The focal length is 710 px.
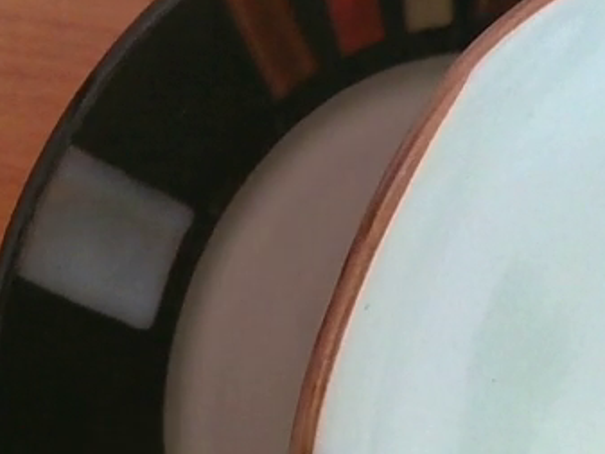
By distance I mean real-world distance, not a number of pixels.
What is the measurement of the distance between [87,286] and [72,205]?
1.3 centimetres

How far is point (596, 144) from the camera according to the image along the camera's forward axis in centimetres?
13.7

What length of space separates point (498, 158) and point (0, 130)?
0.318 ft

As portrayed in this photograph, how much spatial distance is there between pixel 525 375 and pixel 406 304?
36 mm

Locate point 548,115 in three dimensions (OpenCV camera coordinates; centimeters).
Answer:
(4.3, -1.9, 12.7)

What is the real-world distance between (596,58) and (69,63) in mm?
104

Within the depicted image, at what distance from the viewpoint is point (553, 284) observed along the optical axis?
135mm

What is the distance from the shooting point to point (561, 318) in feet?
0.45

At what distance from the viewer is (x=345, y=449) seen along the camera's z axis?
0.10 metres

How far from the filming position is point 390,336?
108 mm

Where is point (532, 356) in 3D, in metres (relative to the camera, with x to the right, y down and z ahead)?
(0.044, 0.025, 0.132)

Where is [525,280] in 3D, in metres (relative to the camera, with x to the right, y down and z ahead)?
(0.041, 0.010, 0.131)

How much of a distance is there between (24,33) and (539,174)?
106mm

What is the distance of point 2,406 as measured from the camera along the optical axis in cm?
10.3

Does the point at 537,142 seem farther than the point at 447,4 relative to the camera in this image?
No

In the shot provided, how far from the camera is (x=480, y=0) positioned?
156 mm

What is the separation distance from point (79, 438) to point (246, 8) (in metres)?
0.08

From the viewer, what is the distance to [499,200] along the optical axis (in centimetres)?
12.4

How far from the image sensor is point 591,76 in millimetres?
129
